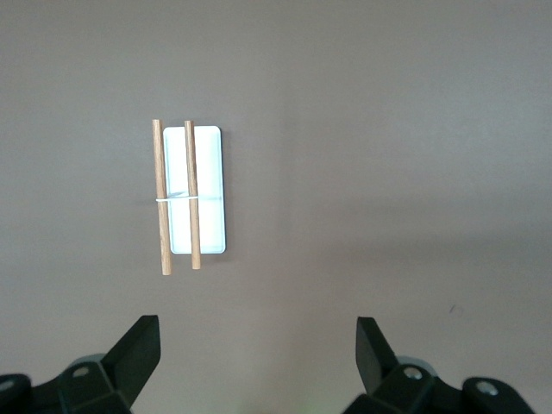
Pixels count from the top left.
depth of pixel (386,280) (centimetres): 66
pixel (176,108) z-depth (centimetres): 62
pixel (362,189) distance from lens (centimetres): 64
